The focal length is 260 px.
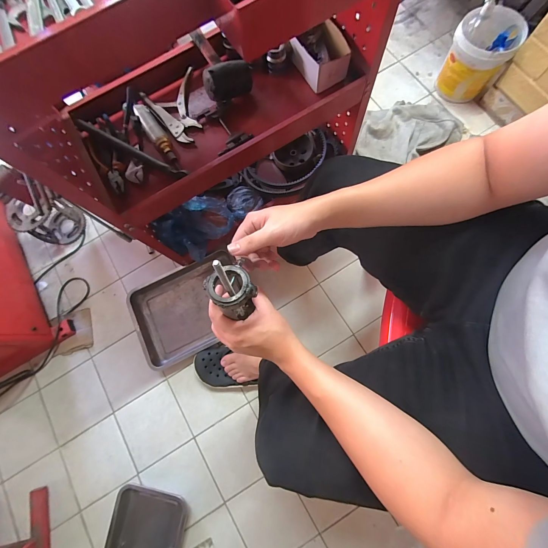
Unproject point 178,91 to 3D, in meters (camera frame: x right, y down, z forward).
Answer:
(-0.242, -0.459, 0.664)

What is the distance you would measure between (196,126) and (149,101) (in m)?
0.14

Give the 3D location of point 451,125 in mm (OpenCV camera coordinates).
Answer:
(629, -526, 936)

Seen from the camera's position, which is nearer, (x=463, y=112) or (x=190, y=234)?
(x=190, y=234)

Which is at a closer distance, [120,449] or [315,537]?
[315,537]

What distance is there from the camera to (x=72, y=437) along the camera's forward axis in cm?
81.7

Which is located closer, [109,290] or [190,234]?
[190,234]

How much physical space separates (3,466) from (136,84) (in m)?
1.17

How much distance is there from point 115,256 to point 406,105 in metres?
1.18

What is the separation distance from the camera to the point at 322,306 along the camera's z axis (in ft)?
2.91

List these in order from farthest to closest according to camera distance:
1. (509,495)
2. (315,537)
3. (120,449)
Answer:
1. (120,449)
2. (315,537)
3. (509,495)

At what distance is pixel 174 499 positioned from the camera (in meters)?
0.76

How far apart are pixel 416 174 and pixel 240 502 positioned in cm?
93.1

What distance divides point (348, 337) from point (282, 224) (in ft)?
2.11

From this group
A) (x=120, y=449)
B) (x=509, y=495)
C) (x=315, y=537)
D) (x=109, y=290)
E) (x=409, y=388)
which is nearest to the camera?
(x=509, y=495)

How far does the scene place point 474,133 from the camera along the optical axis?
3.110 feet

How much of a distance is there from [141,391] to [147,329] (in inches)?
7.63

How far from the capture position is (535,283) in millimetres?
248

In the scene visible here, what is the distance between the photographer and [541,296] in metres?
0.24

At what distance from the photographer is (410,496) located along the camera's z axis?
250mm

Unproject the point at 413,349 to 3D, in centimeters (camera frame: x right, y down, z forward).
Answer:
(20.7, 11.2, 39.1)

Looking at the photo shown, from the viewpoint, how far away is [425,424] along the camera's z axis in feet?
1.03

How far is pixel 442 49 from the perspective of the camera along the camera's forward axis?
103.7cm
